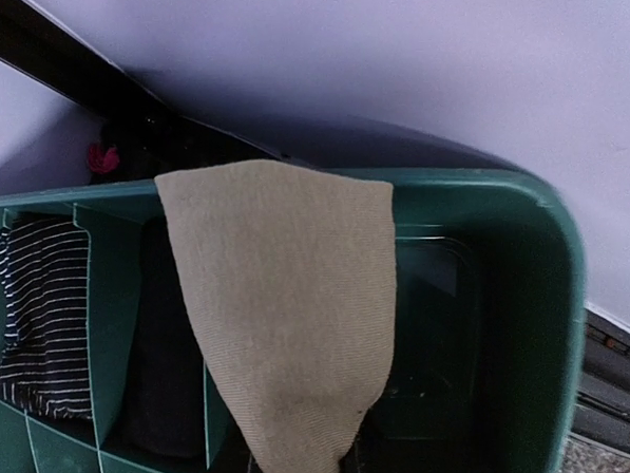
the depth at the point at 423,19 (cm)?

approx. 6.8cm

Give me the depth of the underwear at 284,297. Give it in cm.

approx. 7.0cm

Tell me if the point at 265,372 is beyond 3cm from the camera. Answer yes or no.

yes

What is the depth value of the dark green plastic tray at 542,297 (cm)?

approx. 10.6cm

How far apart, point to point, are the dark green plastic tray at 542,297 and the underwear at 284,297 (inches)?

approx. 3.6in

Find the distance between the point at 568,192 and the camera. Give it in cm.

approx. 9.6cm

